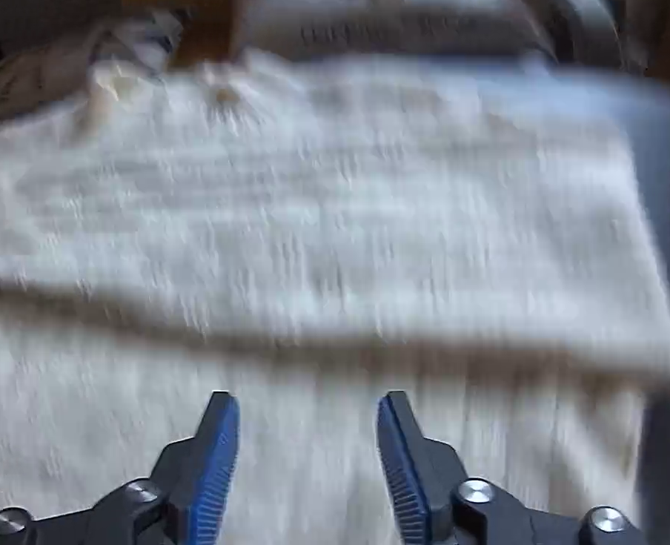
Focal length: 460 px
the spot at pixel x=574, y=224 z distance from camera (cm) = 16.4
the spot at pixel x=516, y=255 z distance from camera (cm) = 16.0
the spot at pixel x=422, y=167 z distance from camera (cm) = 19.5
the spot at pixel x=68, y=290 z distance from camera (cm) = 17.2
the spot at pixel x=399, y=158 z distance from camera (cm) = 20.0
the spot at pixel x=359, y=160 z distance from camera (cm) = 20.0
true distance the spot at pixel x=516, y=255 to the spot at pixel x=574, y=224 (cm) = 3.1
